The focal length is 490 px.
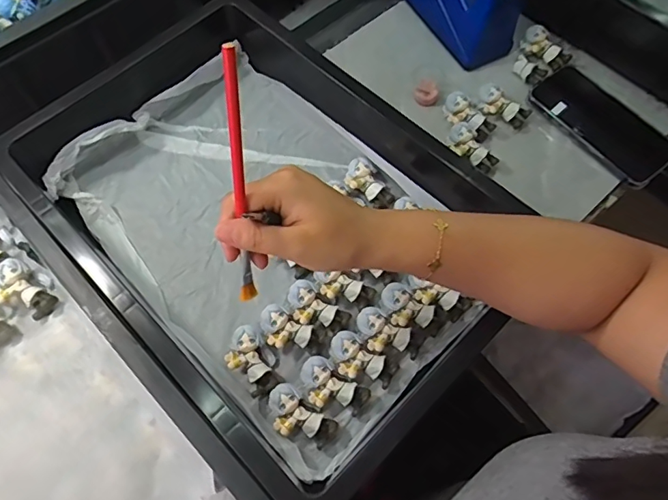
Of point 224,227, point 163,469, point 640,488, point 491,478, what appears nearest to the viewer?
point 640,488

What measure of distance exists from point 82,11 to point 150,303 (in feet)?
1.099

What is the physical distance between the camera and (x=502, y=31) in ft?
1.937

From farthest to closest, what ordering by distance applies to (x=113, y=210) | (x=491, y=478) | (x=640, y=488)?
(x=113, y=210) → (x=491, y=478) → (x=640, y=488)

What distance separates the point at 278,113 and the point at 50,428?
0.394 meters

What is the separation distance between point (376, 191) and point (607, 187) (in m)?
0.260

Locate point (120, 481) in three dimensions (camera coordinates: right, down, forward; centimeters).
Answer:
(-17.0, 18.4, 38.2)

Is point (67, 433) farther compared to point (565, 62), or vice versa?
point (565, 62)

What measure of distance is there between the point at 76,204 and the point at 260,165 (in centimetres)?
20.2

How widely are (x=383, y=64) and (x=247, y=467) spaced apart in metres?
0.477

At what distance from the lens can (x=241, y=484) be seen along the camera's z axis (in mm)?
334

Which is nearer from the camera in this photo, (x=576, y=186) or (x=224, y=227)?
(x=224, y=227)

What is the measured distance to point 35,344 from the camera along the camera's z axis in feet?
1.404

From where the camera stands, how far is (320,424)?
1.359 feet

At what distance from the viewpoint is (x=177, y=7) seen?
60.2 centimetres

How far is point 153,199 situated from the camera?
0.525m

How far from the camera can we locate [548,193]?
1.817 ft

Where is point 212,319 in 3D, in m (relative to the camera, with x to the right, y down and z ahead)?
(-0.118, 0.067, 0.472)

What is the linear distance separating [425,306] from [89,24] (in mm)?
472

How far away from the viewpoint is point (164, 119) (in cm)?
55.9

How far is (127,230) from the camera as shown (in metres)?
0.509

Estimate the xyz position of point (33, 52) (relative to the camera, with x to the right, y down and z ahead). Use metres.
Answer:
(-0.330, -0.217, 0.525)

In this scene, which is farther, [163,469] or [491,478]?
[163,469]
